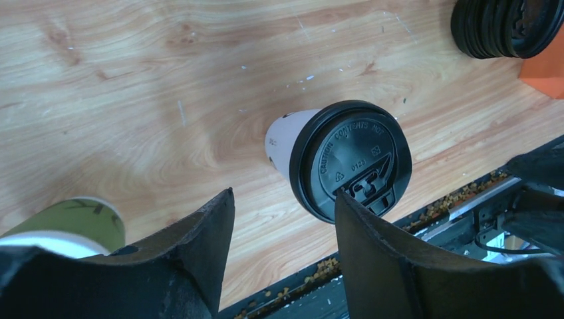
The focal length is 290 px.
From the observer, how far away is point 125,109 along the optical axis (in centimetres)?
23.9

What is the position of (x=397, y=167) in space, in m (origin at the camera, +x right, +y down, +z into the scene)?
(0.077, 0.004, 0.202)

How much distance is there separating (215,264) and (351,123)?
0.122 meters

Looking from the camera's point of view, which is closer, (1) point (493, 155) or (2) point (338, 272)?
(2) point (338, 272)

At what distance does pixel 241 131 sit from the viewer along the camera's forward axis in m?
0.281

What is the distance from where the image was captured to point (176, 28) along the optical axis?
242mm

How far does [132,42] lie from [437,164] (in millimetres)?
388

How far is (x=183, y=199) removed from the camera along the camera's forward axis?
0.272 m

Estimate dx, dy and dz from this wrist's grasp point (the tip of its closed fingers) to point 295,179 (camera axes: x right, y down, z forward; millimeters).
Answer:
(7, -6, 41)

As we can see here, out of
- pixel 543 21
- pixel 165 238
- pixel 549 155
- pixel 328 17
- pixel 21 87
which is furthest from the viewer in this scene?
pixel 543 21

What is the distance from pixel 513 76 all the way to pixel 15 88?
584 millimetres

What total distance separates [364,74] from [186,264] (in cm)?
30.0

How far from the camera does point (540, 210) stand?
0.438 m

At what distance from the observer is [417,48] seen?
34.4 cm

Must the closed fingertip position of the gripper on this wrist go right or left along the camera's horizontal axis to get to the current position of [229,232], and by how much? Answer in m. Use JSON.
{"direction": "left", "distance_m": 0.025}

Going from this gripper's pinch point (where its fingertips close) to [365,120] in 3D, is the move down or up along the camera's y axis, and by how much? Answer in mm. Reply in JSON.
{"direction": "up", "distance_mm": 45}

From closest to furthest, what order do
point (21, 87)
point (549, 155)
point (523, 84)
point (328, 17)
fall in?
point (549, 155) < point (21, 87) < point (328, 17) < point (523, 84)

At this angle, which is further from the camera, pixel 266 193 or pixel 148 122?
pixel 266 193

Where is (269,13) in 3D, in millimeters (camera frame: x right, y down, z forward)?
(-17, -140, 269)

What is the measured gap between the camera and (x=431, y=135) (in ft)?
1.253

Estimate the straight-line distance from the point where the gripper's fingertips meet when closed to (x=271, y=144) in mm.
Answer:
124

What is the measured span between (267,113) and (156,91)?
102 millimetres

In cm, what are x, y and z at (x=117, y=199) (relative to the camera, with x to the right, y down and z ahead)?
(-14.9, 3.2, 25.0)

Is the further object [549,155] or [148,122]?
[148,122]

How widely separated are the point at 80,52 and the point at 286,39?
0.174 metres

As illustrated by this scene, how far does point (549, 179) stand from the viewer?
0.150 m

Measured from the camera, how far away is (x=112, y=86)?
23.2 centimetres
